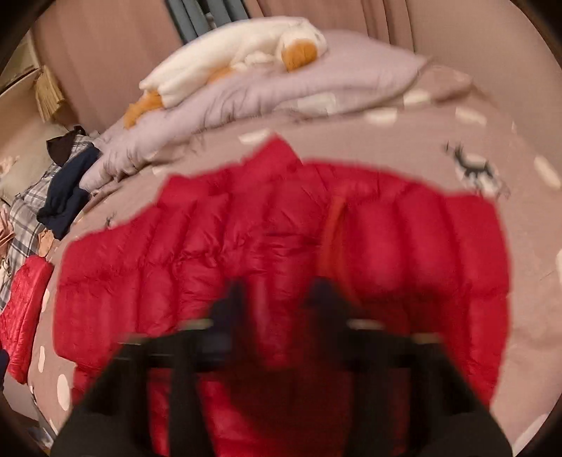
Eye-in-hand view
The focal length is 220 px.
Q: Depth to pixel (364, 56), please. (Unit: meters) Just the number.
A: 0.355
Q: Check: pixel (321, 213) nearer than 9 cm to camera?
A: no
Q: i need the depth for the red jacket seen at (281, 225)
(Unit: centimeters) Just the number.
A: 14.6
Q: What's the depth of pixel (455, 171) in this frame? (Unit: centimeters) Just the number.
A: 16.4
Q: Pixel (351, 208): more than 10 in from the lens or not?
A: no
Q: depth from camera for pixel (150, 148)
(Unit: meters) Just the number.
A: 0.333
